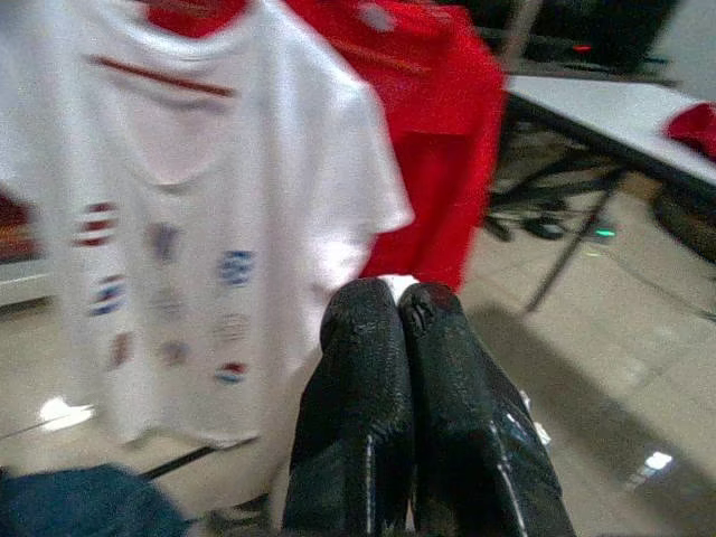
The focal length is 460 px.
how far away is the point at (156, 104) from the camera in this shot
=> about 39.8 centimetres
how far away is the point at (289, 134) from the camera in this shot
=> about 38.4 centimetres
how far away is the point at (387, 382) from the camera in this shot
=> about 6.4 centimetres
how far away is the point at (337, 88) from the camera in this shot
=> about 35.9 centimetres
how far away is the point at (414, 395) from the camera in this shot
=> about 6.8 centimetres
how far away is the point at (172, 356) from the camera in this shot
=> about 58.4 centimetres
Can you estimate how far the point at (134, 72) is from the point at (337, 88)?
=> about 17.7 centimetres
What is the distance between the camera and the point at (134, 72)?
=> about 38.4 centimetres
